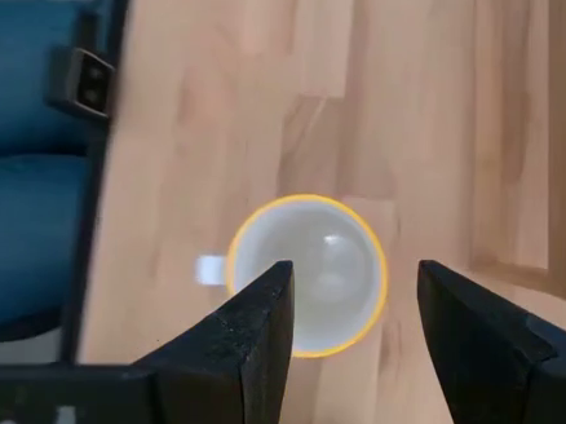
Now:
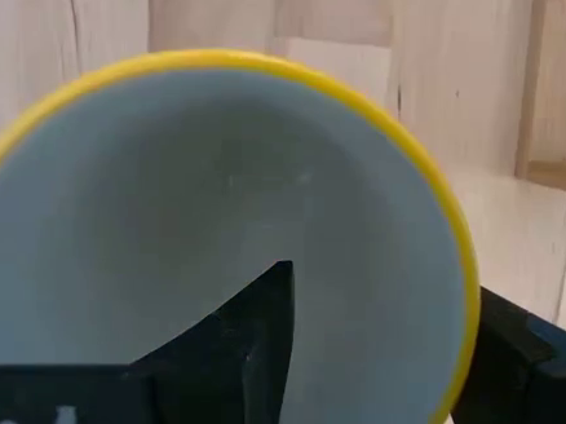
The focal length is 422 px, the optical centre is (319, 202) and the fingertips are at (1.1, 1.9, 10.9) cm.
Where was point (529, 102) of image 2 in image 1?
[472, 227]
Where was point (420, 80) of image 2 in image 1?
[410, 217]
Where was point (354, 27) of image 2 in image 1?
[376, 190]
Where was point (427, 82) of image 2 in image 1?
[414, 217]
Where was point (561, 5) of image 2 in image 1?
[485, 173]
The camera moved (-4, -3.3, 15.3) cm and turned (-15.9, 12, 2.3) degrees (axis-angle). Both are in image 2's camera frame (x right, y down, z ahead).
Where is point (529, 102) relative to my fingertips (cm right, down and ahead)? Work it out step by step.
Match in image 1: (472, 227)
Lens distortion: small
With the camera's turn undone = (472, 227) rotated by (15.9, -12, -2.3) degrees = (378, 105)
Shift in x = 378 − 529 = -151 px
Pixels from centre = 378 − 319 = 59 px
Depth = (focal length × move right − pixels from centre × move ahead) ÷ shift = (422 × (-4) − 59 × 15.3) ÷ (-151) = (-1688 − 902.7) ÷ (-151) = -2590.7 ÷ (-151) = 17.2 cm
Right of the camera = (x − centre x) × depth ÷ focal length = (529 − 319) × 17.2 ÷ 422 = 8.6 cm
Down from the camera = (y − centre y) × depth ÷ focal length = (102 − 202) × 17.2 ÷ 422 = -4.1 cm
From the fingertips = (right, down, depth) − fingertips = (8.6, -4.1, 17.2) − (1.1, 1.9, 10.9) = (7.5, -6.0, 6.3) cm
Between the fingers? no
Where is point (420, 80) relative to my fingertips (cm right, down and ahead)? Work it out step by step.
Match in image 1: (410, 217)
Lens distortion: small
With the camera's turn undone = (410, 217) rotated by (15.9, -12, -2.3) degrees = (319, 97)
Shift in x = 319 − 420 = -101 px
Pixels from centre = 319 − 319 = 0 px
Depth = (focal length × move right − pixels from centre × move ahead) ÷ shift = (422 × (-4) − 0 × 15.3) ÷ (-101) = (-1688 − 0) ÷ (-101) = -1688 ÷ (-101) = 16.7 cm
Right of the camera = (x − centre x) × depth ÷ focal length = (420 − 319) × 16.7 ÷ 422 = 4.0 cm
Down from the camera = (y − centre y) × depth ÷ focal length = (80 − 202) × 16.7 ÷ 422 = -4.8 cm
From the fingertips = (right, down, depth) − fingertips = (4.0, -4.8, 16.7) − (1.1, 1.9, 10.9) = (2.9, -6.7, 5.8) cm
Between the fingers? no
